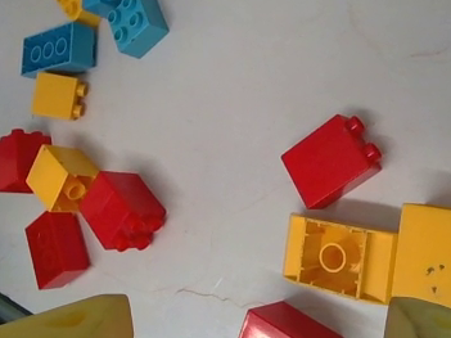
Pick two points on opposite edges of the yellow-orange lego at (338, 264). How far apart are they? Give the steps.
True size ≈ 3.0 cm
Endpoints: (334, 291), (346, 225)
Size in pixels = sqrt((346 - 334)^2 + (291 - 225)^2) = 67 px
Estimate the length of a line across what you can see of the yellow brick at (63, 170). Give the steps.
True size ≈ 4.6 cm
Endpoints: (45, 204), (75, 149)
Size in pixels = sqrt((75 - 45)^2 + (204 - 149)^2) = 63 px
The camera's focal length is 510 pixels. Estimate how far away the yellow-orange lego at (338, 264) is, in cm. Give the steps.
Depth = focal length * true size / size in pixels = 510 * 3.0 / 67 = 22.8 cm
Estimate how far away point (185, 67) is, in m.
0.327
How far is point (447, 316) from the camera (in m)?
0.082
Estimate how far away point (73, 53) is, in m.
0.362
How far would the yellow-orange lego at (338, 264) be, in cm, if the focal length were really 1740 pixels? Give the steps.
Depth = focal length * true size / size in pixels = 1740 * 3.0 / 67 = 77.9 cm
